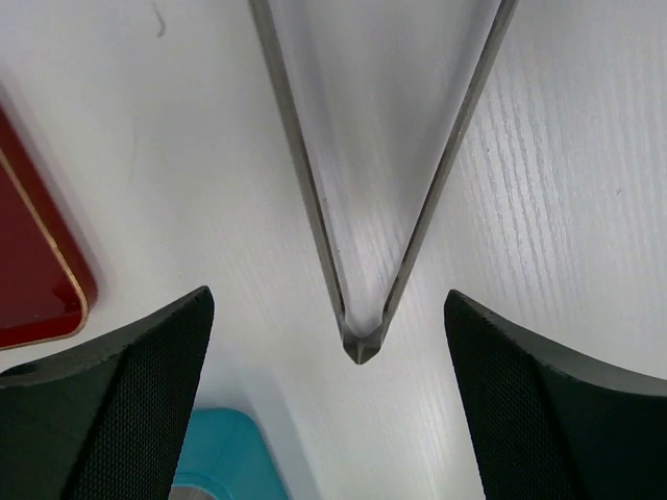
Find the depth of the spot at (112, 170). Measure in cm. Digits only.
23.7
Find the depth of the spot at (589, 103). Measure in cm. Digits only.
18.4
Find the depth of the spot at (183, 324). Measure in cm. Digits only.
12.0
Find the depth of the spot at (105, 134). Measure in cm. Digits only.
23.0
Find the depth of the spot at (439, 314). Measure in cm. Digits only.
23.7
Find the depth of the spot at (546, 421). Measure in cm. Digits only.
7.8
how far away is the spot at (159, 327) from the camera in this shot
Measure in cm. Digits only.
10.5
